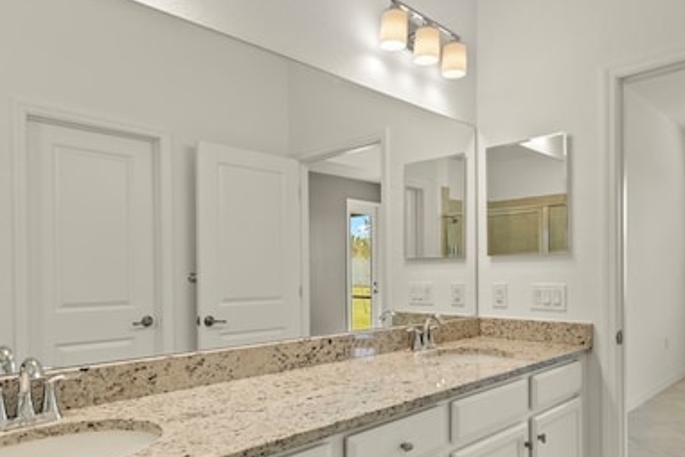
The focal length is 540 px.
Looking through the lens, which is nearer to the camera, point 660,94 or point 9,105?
point 9,105

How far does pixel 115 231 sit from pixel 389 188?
1219 millimetres

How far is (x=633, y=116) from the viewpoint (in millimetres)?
4846

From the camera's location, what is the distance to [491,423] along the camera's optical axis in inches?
65.0

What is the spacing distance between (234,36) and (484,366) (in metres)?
1.37

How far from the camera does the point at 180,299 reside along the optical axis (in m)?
1.55

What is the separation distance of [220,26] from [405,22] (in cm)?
87

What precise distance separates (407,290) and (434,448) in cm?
99

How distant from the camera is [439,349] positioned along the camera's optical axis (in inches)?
88.9

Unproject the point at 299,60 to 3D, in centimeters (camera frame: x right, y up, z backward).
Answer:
(-15, 59, -198)

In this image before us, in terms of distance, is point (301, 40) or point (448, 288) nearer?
point (301, 40)

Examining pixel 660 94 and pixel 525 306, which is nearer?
pixel 525 306

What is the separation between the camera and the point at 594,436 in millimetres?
2264

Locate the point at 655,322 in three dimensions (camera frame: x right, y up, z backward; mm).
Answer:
(3001, -922, -5131)

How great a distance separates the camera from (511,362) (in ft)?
6.25

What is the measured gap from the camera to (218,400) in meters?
1.35

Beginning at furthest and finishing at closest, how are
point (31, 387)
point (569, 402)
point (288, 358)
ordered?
point (569, 402), point (288, 358), point (31, 387)

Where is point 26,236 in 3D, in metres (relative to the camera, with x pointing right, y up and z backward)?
(-0.75, -0.02, -1.27)

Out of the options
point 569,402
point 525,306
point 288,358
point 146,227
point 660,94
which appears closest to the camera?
point 146,227

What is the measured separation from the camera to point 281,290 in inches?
72.0

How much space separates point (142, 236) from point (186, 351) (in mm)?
352

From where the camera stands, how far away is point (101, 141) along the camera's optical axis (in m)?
1.42

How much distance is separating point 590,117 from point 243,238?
5.42ft
